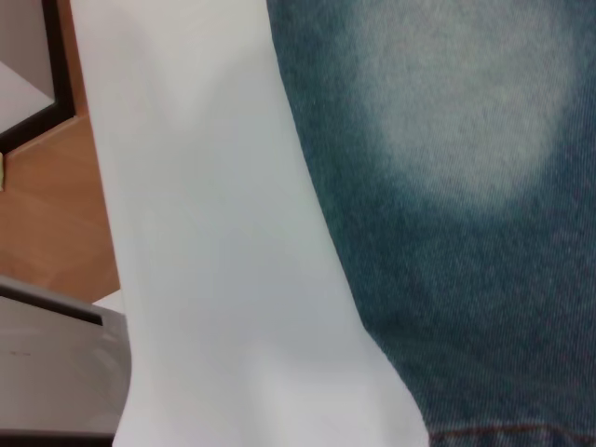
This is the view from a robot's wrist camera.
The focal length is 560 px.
Distance of point (326,148) from the lens?
Answer: From where the picture was taken, point (326,148) is about 273 millimeters away.
For point (401,322) and point (391,47), whose distance to the camera is larger?
Answer: Comparing point (391,47) and point (401,322), the more distant object is point (391,47).
Tell me the distance from the viewpoint to point (557,17).
Answer: Point (557,17) has a depth from the camera of 256 millimeters.
Is point (20,14) at a shallower depth than point (17,322)? (yes/no)
Answer: no
i need the depth for point (382,374)
Answer: From the viewpoint of this photo, point (382,374) is 229 millimeters away.
Please determine how far apart point (557,17) and point (17,322) are.
Answer: Going straight from point (557,17) to point (17,322) covers 532 millimeters.
